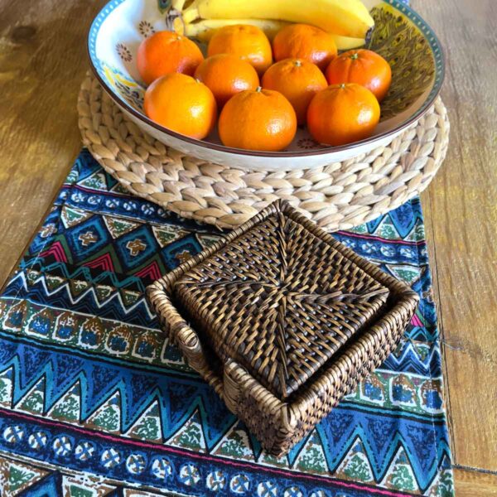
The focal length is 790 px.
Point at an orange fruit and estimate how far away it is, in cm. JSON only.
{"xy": [258, 121], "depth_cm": 68.0}
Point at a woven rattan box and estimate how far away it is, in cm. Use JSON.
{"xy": [282, 322], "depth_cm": 57.0}
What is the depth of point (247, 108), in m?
0.682
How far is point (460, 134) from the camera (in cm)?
81.2
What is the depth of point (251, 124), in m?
0.681
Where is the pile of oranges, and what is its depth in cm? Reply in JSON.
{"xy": [262, 86], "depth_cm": 75.1}
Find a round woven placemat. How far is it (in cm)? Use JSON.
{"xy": [259, 189], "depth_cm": 72.6}
